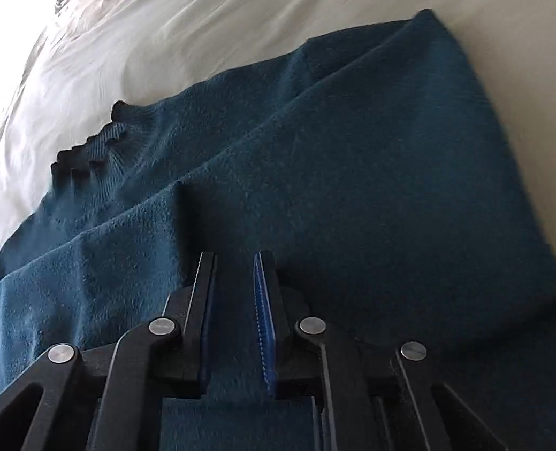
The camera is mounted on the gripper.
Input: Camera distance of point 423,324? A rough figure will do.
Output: About 0.12 m.
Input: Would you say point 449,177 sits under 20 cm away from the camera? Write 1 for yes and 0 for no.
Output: 1
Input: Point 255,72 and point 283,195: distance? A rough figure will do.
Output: About 0.10 m.
